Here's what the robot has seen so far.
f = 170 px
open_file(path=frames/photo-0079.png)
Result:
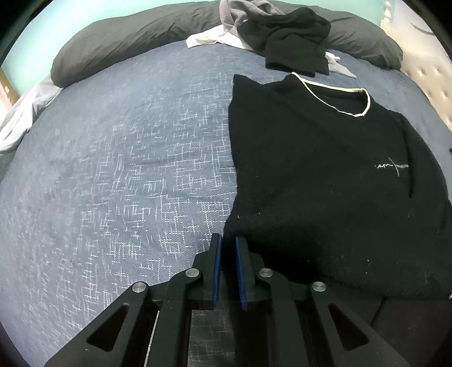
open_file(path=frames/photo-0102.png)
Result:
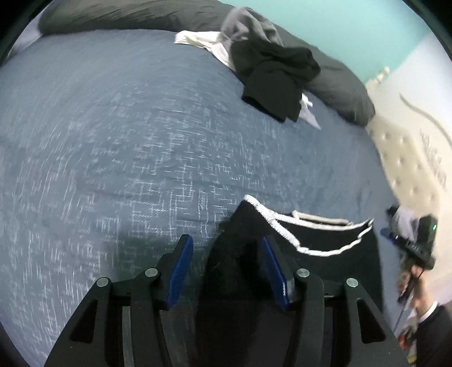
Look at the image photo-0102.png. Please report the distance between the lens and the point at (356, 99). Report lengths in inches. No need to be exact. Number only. 24
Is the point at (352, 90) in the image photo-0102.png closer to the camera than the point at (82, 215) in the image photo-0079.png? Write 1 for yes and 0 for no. 0
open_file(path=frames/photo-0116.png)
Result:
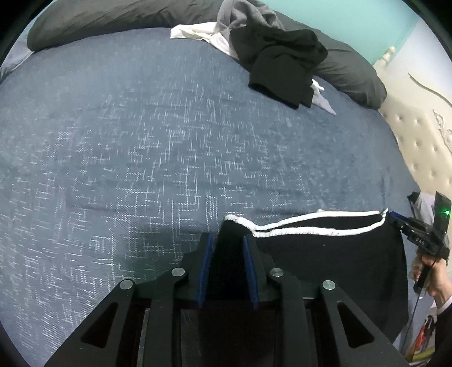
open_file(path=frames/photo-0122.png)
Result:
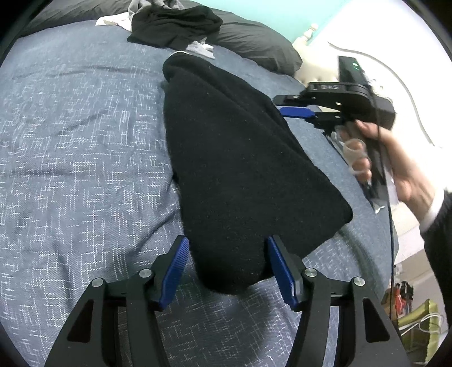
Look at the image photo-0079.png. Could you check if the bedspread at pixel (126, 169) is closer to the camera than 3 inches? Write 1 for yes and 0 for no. 0
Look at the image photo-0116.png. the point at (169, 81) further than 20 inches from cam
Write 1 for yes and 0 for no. 0
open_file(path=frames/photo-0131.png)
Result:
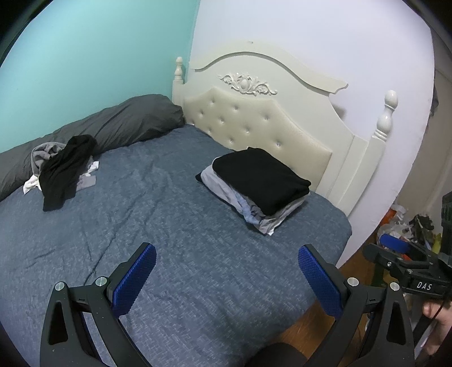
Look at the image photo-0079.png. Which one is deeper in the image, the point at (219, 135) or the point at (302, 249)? point at (219, 135)
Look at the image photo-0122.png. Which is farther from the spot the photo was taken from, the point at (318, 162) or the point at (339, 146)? point at (339, 146)
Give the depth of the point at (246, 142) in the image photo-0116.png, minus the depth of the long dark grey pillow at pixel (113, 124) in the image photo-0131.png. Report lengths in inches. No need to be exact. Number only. -24
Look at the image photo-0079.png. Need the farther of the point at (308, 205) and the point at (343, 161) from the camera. point at (343, 161)
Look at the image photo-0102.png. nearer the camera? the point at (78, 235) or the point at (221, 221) point at (78, 235)
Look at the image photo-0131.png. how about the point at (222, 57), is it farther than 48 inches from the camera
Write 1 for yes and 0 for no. 0
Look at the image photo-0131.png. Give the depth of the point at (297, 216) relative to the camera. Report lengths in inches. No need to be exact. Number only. 24
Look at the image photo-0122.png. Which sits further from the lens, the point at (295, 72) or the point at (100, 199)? point at (295, 72)
